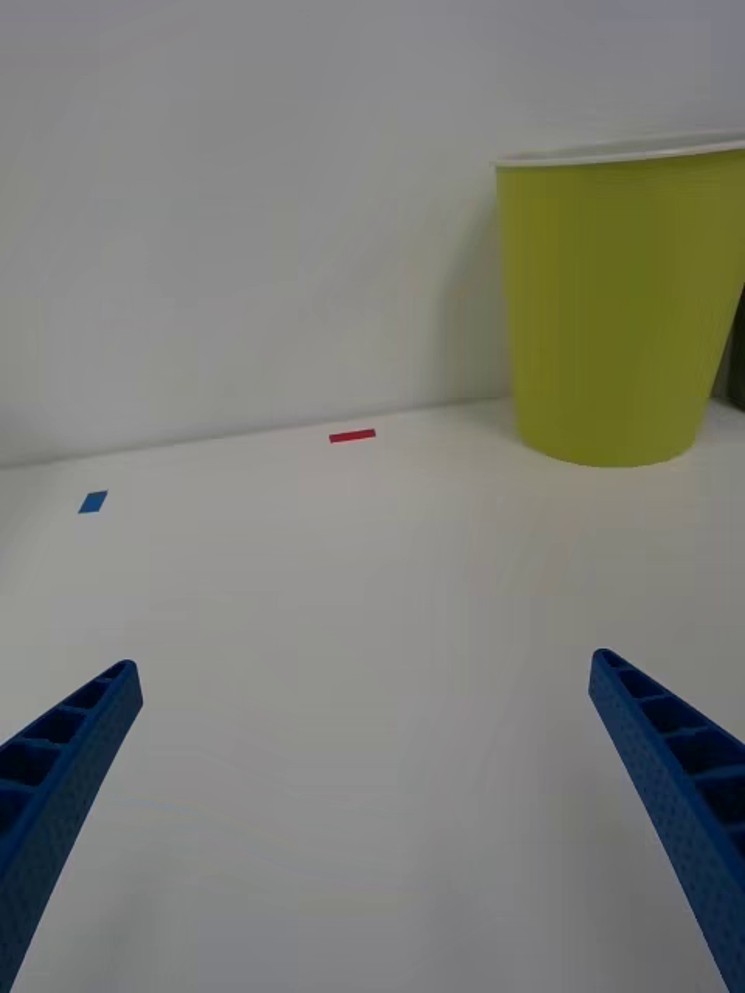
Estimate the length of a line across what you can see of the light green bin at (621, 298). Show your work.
True span ≈ 28.1 cm
Edge pixels: (620, 144), (642, 463)
Span in pixels = √((642 − 620)² + (463 − 144)²) = 320 px
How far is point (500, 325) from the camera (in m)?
0.610
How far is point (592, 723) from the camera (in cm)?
28.4
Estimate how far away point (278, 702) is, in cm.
31.7
